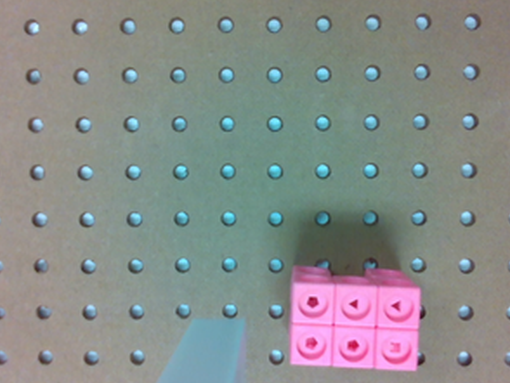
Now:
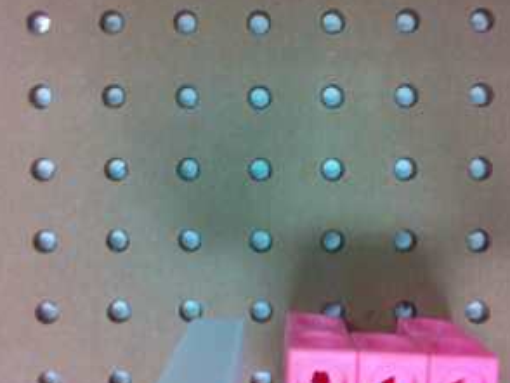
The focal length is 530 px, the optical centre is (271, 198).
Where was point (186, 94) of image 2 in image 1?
[226, 121]
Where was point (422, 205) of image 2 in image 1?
[382, 194]
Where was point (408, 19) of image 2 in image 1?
[373, 71]
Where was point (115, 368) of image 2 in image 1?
[180, 301]
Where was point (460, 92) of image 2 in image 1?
[407, 120]
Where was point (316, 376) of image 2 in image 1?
[310, 299]
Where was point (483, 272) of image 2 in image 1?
[422, 239]
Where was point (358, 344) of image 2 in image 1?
[336, 280]
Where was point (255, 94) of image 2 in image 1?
[272, 121]
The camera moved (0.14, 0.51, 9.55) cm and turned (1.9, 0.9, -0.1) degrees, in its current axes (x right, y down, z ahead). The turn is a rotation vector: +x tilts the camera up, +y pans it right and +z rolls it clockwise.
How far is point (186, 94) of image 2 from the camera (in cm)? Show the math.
Same point in image 1: (226, 121)
Lens distortion: small
Without the rotation = (226, 121) rotated by (-1.9, -0.9, 0.1) degrees = (218, 139)
Parallax in y = 139 - 94 = 45 px
Pixels from centre = 139 - 198 = -59 px
Depth = (focal length * move down - pixels from centre * move ahead) / parallax = (530 * 0.51 - (-59) * 9.55) / 45 = (270.3 - (-563.45)) / 45 = 833.75 / 45 = 18.5 cm
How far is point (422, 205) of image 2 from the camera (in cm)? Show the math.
Same point in image 1: (382, 194)
Lens distortion: small
Without the rotation = (382, 194) rotated by (-1.9, -0.9, 0.1) degrees = (373, 212)
Parallax in x = 373 - 422 = -49 px
Pixels from centre = 373 - 271 = 102 px
Depth = (focal length * move right - pixels from centre * move ahead) / parallax = (530 * 0.14 - 102 * 9.55) / (-49) = (74.2 - 974.1) / (-49) = -899.9 / (-49) = 18.4 cm
